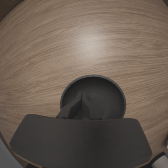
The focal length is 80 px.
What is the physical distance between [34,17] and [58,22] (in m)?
0.109

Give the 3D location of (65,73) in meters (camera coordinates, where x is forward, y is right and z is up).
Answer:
(0.146, -0.035, 0.019)

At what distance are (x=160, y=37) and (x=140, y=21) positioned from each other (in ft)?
0.218

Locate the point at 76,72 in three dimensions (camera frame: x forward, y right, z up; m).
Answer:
(0.143, -0.013, 0.021)

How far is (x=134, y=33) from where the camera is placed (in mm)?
122

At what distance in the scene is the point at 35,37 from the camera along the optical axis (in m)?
0.150

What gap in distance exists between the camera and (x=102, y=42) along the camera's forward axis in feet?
0.438

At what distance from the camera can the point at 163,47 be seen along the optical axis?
0.369 feet

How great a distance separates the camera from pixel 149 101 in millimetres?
129

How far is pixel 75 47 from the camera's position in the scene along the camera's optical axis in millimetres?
140

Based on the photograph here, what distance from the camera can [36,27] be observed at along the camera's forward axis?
0.148 meters

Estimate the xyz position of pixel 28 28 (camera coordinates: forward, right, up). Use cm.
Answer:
(15.1, -16.2, 15.8)

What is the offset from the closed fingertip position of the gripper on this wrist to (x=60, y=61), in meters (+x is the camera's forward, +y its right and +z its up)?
(0.016, -0.043, 0.064)

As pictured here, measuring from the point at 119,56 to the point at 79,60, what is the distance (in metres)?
0.074

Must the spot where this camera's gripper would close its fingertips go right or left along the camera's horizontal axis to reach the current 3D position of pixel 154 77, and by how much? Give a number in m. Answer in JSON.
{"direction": "right", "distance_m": 0.152}

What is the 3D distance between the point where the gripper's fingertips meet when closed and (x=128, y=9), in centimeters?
24.0

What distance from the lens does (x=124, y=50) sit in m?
0.129

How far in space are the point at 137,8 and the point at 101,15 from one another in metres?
0.118

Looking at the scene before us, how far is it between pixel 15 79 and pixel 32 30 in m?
0.142

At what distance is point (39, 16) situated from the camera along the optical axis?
14.5 cm

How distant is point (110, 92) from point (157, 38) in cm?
18.8
